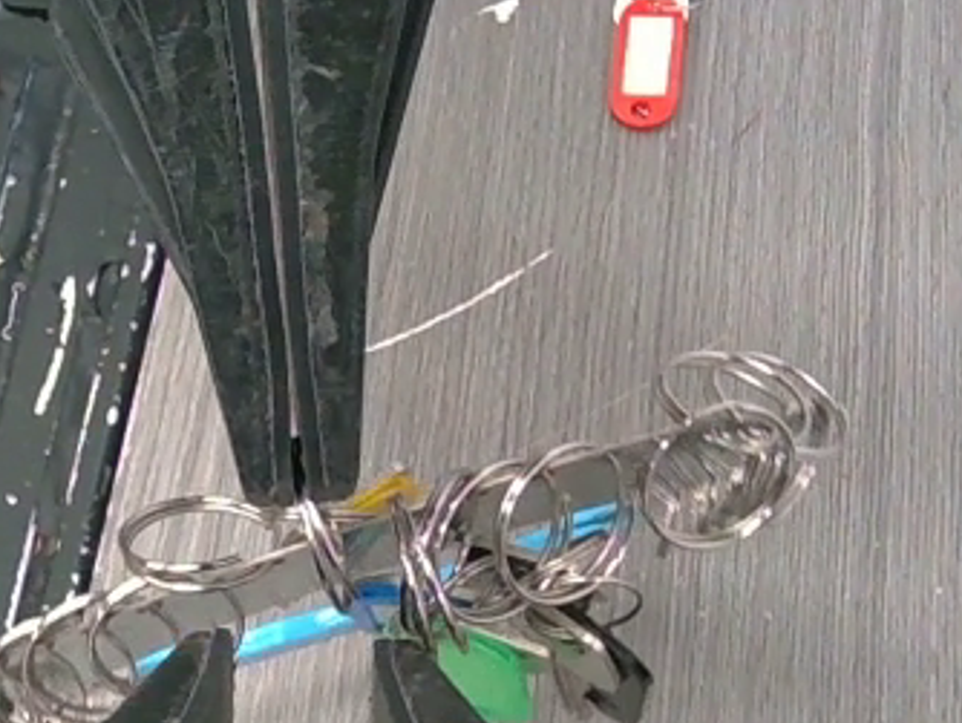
**Suppose the photo fades out column by column, beginning on the left. Is the red tag at (649, 44) gone before the middle of the picture?**
No

**To get the red tag at (649, 44) more centred, should the arm rotate the camera a bit left?**
No

